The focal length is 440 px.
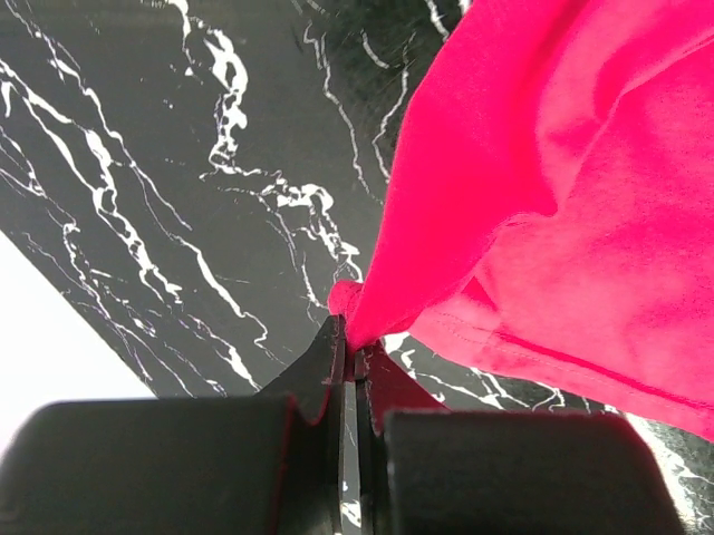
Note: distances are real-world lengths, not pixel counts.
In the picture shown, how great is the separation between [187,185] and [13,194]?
0.152 metres

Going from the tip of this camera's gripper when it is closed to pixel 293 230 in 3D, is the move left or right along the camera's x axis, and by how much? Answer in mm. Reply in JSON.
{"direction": "left", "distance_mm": 33}

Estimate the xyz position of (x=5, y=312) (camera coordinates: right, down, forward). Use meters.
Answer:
(-0.290, 0.034, 0.353)

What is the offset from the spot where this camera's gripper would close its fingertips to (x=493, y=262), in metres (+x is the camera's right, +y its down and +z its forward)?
(0.064, -0.023, 0.050)

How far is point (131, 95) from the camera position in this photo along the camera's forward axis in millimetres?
225

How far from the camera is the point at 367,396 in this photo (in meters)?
0.083

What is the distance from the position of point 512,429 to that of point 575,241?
172mm

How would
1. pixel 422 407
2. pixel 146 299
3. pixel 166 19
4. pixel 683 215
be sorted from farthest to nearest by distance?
pixel 146 299 → pixel 166 19 → pixel 683 215 → pixel 422 407

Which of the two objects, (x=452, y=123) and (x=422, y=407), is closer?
(x=422, y=407)

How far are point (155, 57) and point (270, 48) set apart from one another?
6.4 cm

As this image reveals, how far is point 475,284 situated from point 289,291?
10.8 cm

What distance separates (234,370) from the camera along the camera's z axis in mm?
311

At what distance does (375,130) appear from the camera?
0.632 feet

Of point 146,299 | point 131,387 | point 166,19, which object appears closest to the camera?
point 166,19

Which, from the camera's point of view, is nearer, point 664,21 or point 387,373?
point 387,373

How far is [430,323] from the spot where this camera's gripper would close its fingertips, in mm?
89

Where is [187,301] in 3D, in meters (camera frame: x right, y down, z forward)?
(-0.115, 0.020, 0.291)

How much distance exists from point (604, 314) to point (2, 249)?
1.350 feet

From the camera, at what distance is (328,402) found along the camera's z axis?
0.255ft

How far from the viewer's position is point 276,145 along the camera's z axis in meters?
0.212

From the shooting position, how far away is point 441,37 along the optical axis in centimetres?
16.6

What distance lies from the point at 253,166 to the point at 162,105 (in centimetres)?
5.7

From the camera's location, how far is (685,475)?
22.9 cm

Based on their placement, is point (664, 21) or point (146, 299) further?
point (146, 299)

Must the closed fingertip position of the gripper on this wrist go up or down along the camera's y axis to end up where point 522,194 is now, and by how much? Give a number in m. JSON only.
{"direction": "up", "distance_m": 0.050}

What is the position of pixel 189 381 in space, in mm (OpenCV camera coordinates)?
(-132, 86, 337)

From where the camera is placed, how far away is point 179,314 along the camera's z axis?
0.301 metres
